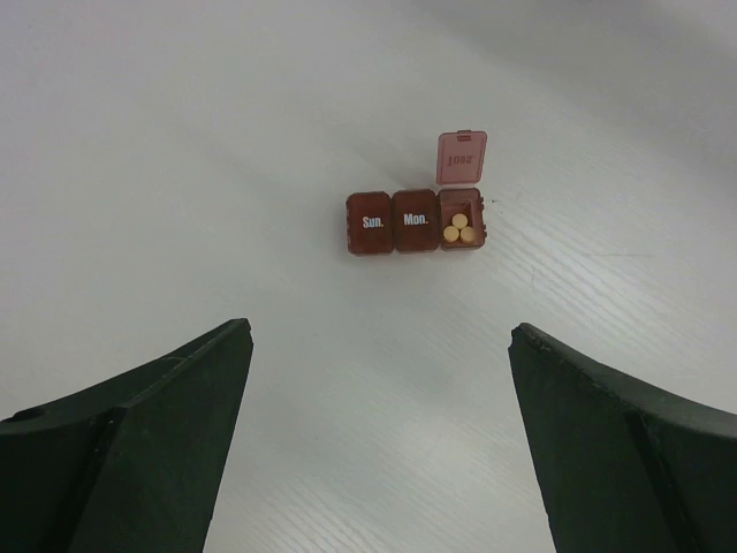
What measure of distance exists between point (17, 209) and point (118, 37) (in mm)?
146

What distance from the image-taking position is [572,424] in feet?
0.327

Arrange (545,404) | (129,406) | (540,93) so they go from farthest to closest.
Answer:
(540,93), (545,404), (129,406)

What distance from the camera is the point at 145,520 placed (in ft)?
0.281

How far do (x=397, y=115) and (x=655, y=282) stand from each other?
8.11 inches

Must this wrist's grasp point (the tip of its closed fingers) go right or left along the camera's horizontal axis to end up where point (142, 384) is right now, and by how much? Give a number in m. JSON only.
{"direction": "left", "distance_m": 0.049}

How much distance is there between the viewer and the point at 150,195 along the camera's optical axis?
315 millimetres

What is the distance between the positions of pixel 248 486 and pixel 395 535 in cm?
9.8

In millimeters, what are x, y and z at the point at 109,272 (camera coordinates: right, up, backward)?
(-183, 3, -309)

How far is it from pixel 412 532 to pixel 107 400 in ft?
0.819

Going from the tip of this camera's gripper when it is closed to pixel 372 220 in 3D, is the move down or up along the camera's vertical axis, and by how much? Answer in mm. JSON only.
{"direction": "up", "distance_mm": 55}

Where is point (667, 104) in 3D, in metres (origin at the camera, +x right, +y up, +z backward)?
(0.203, 0.120, -0.308)

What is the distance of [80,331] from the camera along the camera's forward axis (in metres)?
0.305

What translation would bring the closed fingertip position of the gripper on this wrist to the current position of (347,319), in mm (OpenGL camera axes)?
(-19, -9, -149)

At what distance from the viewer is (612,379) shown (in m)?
0.095

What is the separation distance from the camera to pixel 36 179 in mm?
321

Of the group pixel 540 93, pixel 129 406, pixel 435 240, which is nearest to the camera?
pixel 129 406

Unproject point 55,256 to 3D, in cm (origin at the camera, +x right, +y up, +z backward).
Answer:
(-22.4, 1.5, -31.3)

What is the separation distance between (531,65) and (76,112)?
1.086ft

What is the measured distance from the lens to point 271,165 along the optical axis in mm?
314

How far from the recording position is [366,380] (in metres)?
0.293

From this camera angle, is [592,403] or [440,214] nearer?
[592,403]

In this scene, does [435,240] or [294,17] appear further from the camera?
[294,17]

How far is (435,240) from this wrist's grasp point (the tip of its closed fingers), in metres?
0.143

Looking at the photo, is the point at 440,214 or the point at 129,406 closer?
the point at 129,406

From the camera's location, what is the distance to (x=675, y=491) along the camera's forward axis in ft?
0.213

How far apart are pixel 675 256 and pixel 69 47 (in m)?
0.457
